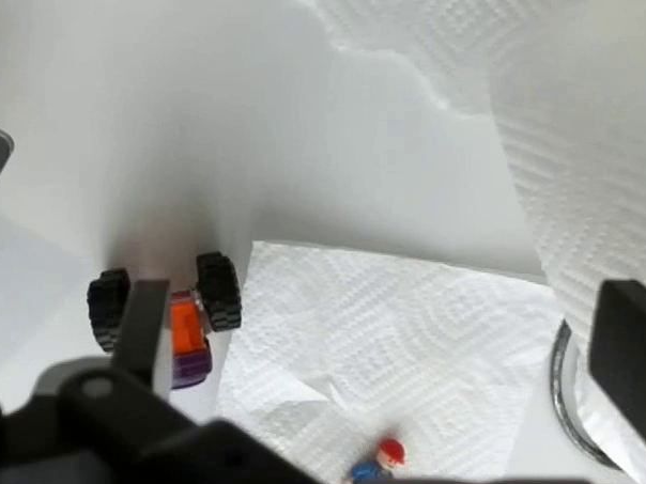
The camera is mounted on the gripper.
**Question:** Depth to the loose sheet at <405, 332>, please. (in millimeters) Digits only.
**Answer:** 363

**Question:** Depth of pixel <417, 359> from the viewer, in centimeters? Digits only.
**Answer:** 36.9

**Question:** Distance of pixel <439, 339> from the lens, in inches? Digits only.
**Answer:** 14.5

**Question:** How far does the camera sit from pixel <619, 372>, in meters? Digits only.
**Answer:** 0.156

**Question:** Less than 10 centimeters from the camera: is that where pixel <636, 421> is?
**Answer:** no

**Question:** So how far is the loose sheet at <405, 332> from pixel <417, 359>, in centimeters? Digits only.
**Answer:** 1.5

